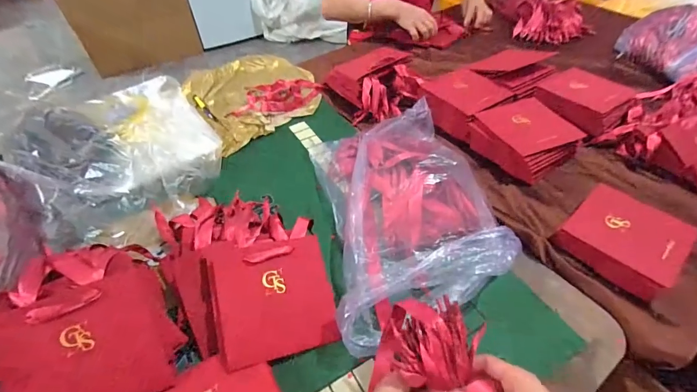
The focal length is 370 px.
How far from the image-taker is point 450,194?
570 mm

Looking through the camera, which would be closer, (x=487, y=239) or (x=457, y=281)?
(x=487, y=239)

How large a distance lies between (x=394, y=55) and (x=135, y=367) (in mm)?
763

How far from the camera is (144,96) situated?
79.3cm

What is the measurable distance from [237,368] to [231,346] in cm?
2.6

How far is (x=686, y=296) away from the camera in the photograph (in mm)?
473

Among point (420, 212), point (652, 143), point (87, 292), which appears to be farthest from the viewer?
point (652, 143)

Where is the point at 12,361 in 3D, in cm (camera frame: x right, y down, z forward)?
(-34.2, 16.8, 37.2)

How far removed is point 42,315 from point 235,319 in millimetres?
194

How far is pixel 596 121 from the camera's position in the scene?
68.9cm

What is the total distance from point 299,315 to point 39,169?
0.501m

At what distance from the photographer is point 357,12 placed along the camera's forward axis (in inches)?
40.85

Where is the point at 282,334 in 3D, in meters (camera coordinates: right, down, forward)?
(-0.083, 0.173, 0.458)

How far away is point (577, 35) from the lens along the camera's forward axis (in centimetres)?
103.8

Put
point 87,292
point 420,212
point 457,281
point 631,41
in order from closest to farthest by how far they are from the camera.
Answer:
point 87,292, point 457,281, point 420,212, point 631,41

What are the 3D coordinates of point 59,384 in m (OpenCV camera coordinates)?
(-0.299, 0.195, 0.379)

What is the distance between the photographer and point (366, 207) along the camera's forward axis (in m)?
0.592

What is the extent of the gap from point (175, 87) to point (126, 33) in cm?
158.3

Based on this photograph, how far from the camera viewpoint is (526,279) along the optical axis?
0.508 m

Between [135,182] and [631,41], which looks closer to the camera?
[135,182]

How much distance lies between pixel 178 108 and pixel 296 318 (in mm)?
539

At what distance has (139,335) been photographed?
415 mm

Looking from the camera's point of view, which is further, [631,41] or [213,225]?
[631,41]
